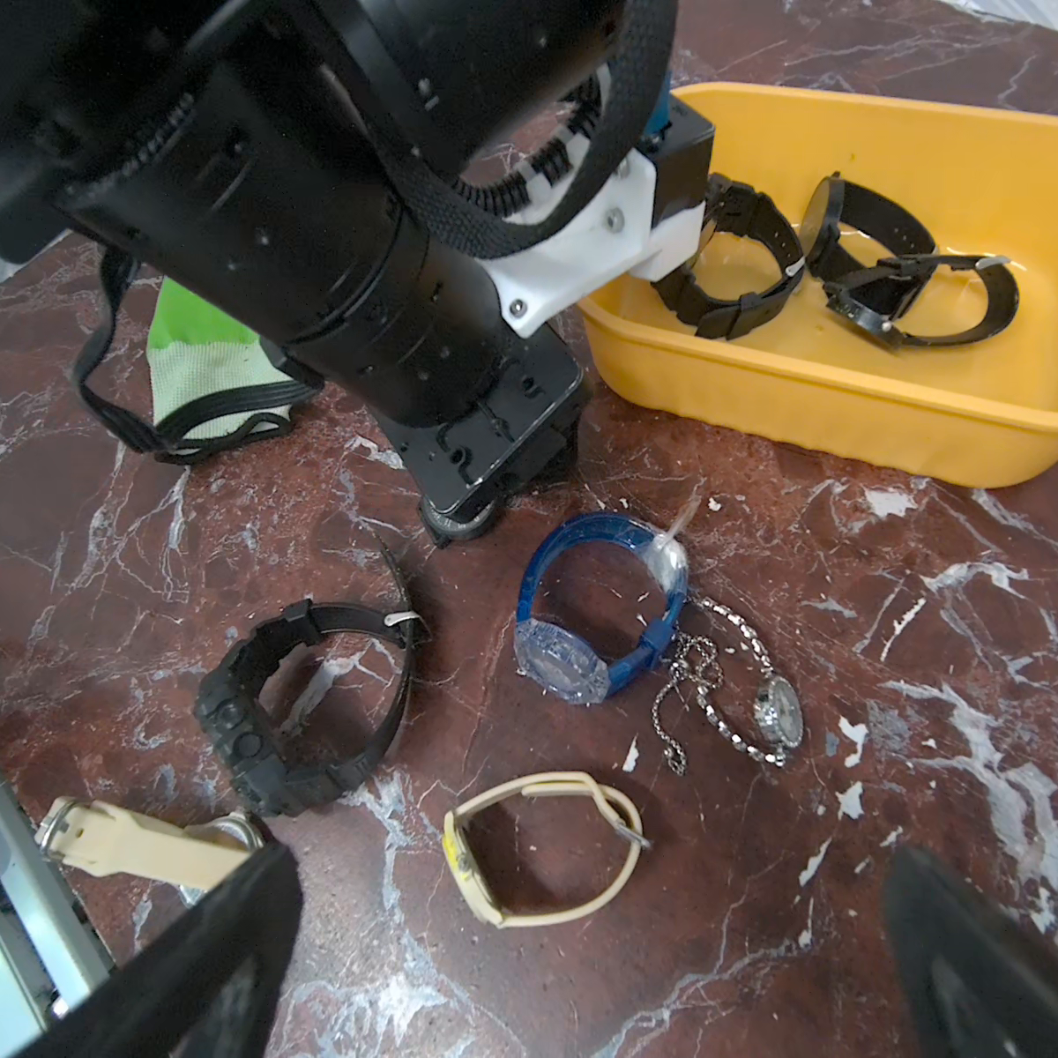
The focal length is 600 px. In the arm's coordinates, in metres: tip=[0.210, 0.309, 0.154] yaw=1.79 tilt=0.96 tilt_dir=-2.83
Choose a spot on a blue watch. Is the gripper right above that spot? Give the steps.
Blue watch: pixel (562, 663)
Going straight down, the gripper lands at: (637, 877)
Gap right in the picture ≈ -0.023 m
Gap up in the picture ≈ 0.066 m
Picture right, in the arm's axes = (cos(yaw), sin(yaw)) = (cos(1.79), sin(1.79)) = (-0.217, 0.976)
Picture up, in the arm's axes = (-sin(yaw), cos(yaw)) = (-0.976, -0.217)
Move = gap right × picture right + gap up × picture up = -0.023 × (-0.217, 0.976) + 0.066 × (-0.976, -0.217) = (-0.059, -0.037) m
Target = tip + move = (0.210, 0.309) + (-0.059, -0.037) = (0.151, 0.272) m
Length of the move = √((-0.059)² + (-0.037)²) = 0.070 m
Lined up (within 0.02 m)? 0.070 ≥ 0.02, so no
